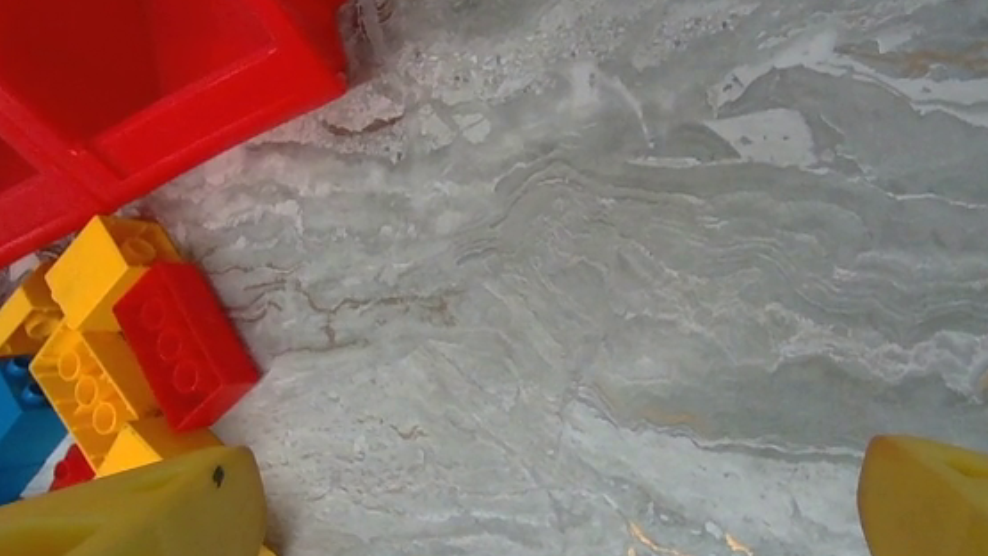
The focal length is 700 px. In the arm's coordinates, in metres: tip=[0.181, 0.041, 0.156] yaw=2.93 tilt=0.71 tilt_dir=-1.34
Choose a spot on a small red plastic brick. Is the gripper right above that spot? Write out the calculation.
Small red plastic brick: pixel (198, 364)
Going straight down, the gripper lands at: (715, 395)
Gap right in the image ≈ -0.198 m
Gap up in the image ≈ 0.013 m
Image right, in the arm's axes = (cos(yaw), sin(yaw)) = (cos(2.93), sin(2.93)) = (-0.978, 0.210)
Image up, in the arm's axes = (-sin(yaw), cos(yaw)) = (-0.210, -0.978)
Move = gap right × image right + gap up × image up = -0.198 × (-0.978, 0.210) + 0.013 × (-0.210, -0.978) = (0.191, -0.054) m
Target = tip + move = (0.181, 0.041) + (0.191, -0.054) = (0.372, -0.013) m
Distance to move = √(0.191² + (-0.054)²) = 0.198 m
Lined up (within 0.02 m)? 0.198 ≥ 0.02, so no
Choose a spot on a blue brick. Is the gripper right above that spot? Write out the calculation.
Blue brick: pixel (24, 430)
Going straight down, the gripper lands at: (715, 395)
Gap right in the image ≈ -0.290 m
Gap up in the image ≈ -0.014 m
Image right, in the arm's axes = (cos(yaw), sin(yaw)) = (cos(2.93), sin(2.93)) = (-0.978, 0.210)
Image up, in the arm's axes = (-sin(yaw), cos(yaw)) = (-0.210, -0.978)
Move = gap right × image right + gap up × image up = -0.290 × (-0.978, 0.210) + (-0.014) × (-0.210, -0.978) = (0.287, -0.047) m
Target = tip + move = (0.181, 0.041) + (0.287, -0.047) = (0.468, -0.006) m
Distance to move = √(0.287² + (-0.047)²) = 0.291 m
Lined up (within 0.02 m)? 0.291 ≥ 0.02, so no
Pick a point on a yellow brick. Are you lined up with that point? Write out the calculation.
Yellow brick: pixel (111, 252)
Going straight down, the gripper lands at: (715, 395)
Gap right in the image ≈ -0.238 m
Gap up in the image ≈ 0.058 m
Image right, in the arm's axes = (cos(yaw), sin(yaw)) = (cos(2.93), sin(2.93)) = (-0.978, 0.210)
Image up, in the arm's axes = (-sin(yaw), cos(yaw)) = (-0.210, -0.978)
Move = gap right × image right + gap up × image up = -0.238 × (-0.978, 0.210) + 0.058 × (-0.210, -0.978) = (0.221, -0.107) m
Target = tip + move = (0.181, 0.041) + (0.221, -0.107) = (0.402, -0.066) m
Distance to move = √(0.221² + (-0.107)²) = 0.246 m
Lined up (within 0.02 m)? 0.246 ≥ 0.02, so no
